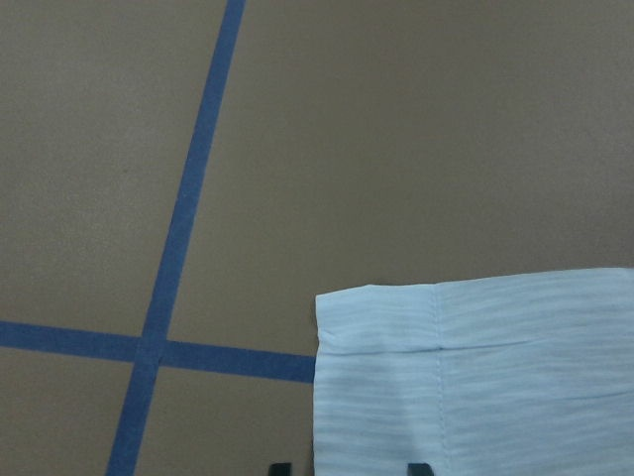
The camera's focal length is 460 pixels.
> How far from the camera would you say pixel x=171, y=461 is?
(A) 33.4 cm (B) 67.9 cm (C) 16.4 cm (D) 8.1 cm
(C) 16.4 cm
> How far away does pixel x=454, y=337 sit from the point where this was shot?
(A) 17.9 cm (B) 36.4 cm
(A) 17.9 cm
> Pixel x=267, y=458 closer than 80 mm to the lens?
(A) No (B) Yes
(A) No
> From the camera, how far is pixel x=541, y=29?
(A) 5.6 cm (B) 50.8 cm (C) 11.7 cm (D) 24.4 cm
(D) 24.4 cm
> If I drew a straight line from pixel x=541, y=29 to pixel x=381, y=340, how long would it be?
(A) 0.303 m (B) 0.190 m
(B) 0.190 m
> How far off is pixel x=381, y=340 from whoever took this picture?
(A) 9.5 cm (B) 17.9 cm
(B) 17.9 cm
